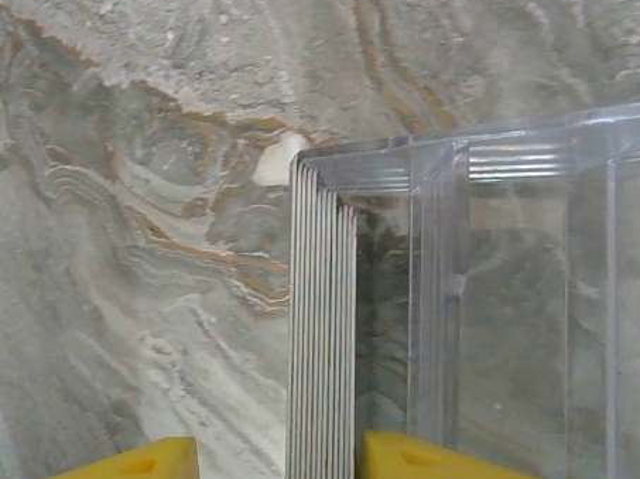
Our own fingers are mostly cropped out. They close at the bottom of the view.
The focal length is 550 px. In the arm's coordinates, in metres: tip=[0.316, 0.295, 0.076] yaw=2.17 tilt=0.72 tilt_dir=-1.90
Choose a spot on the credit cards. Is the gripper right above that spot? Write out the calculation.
Credit cards: at (321, 363)
Going straight down, the gripper lands at: (312, 442)
Gap right in the picture ≈ 0.002 m
Gap up in the picture ≈ 0.015 m
Picture right, in the arm's axes = (cos(yaw), sin(yaw)) = (cos(2.17), sin(2.17)) = (-0.564, 0.826)
Picture up, in the arm's axes = (-sin(yaw), cos(yaw)) = (-0.826, -0.564)
Move = gap right × picture right + gap up × picture up = 0.002 × (-0.564, 0.826) + 0.015 × (-0.826, -0.564) = (-0.014, -0.007) m
New position = tip + move = (0.316, 0.295) + (-0.014, -0.007) = (0.302, 0.288) m
Length of the move = √((-0.014)² + (-0.007)²) = 0.016 m
Lined up (within 0.02 m)? 0.016 < 0.02, so yes
